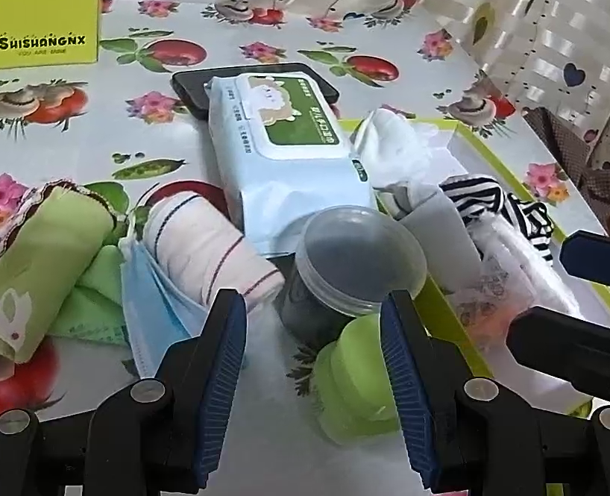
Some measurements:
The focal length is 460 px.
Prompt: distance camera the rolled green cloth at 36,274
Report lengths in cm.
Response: 21.0 cm

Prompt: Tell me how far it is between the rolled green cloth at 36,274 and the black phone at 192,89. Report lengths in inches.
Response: 9.7 in

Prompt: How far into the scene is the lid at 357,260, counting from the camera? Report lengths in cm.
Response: 23.8 cm

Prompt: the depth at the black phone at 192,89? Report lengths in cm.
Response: 39.3 cm

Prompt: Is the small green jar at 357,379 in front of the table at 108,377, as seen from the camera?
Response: Yes

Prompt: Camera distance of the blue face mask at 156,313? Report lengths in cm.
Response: 21.5 cm

